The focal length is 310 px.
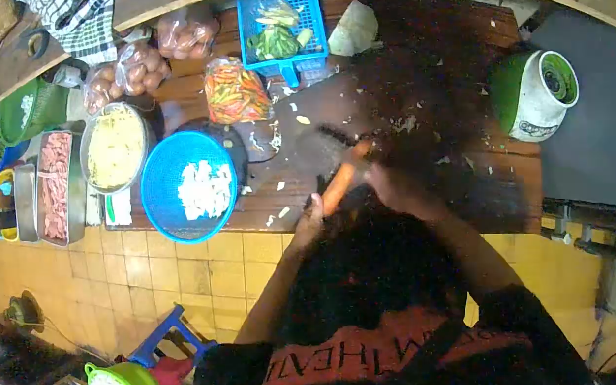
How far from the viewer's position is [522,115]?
502mm

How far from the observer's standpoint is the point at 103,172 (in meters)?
0.621

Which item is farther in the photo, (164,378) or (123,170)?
(164,378)

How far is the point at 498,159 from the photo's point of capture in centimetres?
59.5

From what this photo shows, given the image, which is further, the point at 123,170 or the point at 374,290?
the point at 123,170

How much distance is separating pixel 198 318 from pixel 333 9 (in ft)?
5.183

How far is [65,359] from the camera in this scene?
1430 mm

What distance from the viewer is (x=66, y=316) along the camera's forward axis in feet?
5.550

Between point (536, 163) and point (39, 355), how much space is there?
9.588ft

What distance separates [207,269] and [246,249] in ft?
0.803

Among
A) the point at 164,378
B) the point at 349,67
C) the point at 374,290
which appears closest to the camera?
the point at 374,290

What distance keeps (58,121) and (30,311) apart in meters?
2.239

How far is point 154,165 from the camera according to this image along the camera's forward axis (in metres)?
0.595

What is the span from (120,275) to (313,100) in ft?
5.270

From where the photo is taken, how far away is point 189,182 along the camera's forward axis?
0.677 meters

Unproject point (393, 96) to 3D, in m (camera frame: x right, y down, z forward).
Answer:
(0.187, -0.209, 0.619)

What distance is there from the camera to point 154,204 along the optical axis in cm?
60.9

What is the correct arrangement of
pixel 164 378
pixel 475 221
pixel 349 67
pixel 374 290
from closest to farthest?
1. pixel 374 290
2. pixel 475 221
3. pixel 349 67
4. pixel 164 378

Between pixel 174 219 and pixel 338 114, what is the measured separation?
1.417 feet

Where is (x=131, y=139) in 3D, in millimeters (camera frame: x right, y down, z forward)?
(-400, -133, 609)

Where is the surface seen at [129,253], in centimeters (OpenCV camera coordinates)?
(-104.5, 34.1, 154.4)

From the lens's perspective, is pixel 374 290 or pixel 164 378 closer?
pixel 374 290

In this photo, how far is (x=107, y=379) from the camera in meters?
0.842
